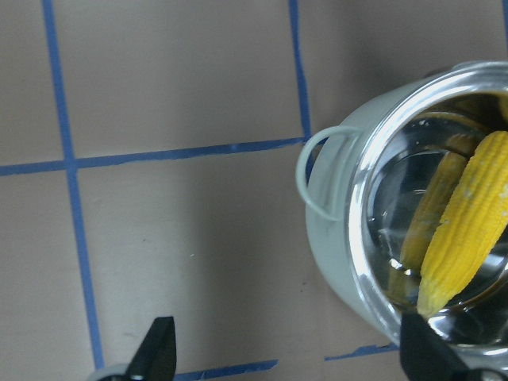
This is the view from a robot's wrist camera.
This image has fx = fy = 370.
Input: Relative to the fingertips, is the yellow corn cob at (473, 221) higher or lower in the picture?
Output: higher
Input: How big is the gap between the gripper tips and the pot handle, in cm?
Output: 15.9
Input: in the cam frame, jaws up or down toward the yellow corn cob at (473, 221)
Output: up
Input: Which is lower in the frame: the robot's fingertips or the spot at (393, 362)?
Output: the spot at (393, 362)
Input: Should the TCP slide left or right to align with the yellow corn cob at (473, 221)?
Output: right
